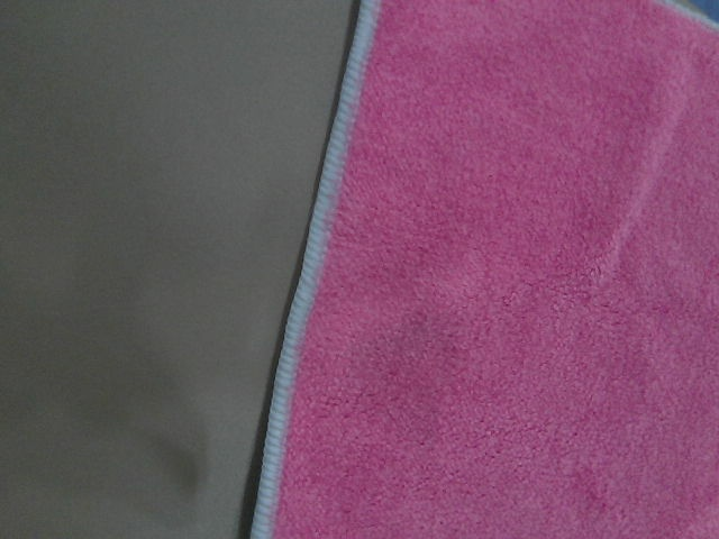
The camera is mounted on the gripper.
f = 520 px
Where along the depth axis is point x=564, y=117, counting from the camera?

19.6 centimeters

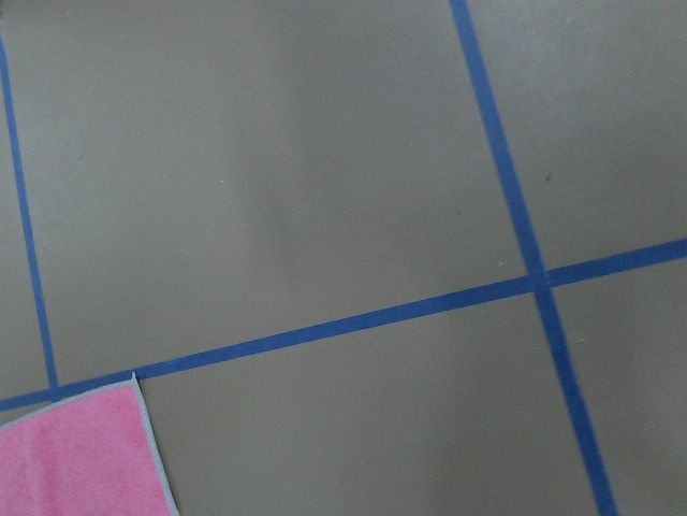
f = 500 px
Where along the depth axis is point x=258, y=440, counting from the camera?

35.1 centimeters

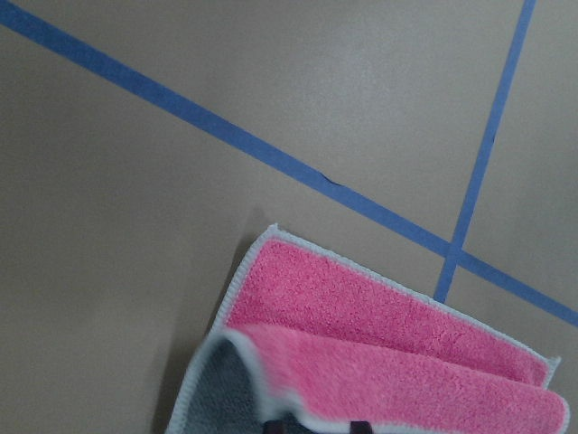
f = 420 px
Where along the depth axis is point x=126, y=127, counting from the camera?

19.0 centimeters

